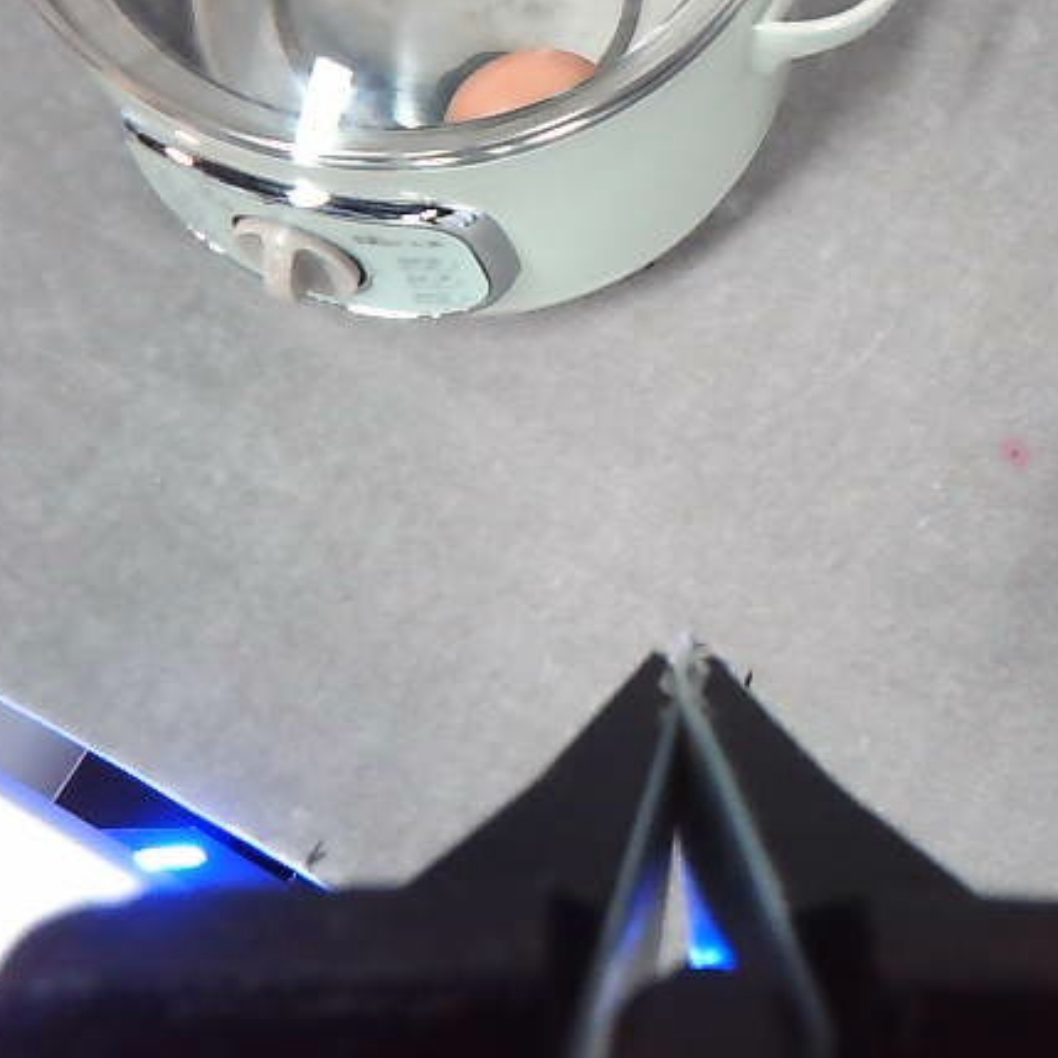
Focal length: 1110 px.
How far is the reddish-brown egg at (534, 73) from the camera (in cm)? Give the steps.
True span: about 4.5 cm
Endpoints: (453, 101), (584, 57)
Span in the image = sqrt((584 - 453)^2 + (101 - 57)^2) = 138 px
Distance from the camera = focal length * true span / span in the image = 1110 * 4.5 / 138 = 36.2 cm
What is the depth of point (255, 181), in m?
0.31
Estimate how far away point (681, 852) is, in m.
0.12
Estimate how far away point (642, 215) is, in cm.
36.5
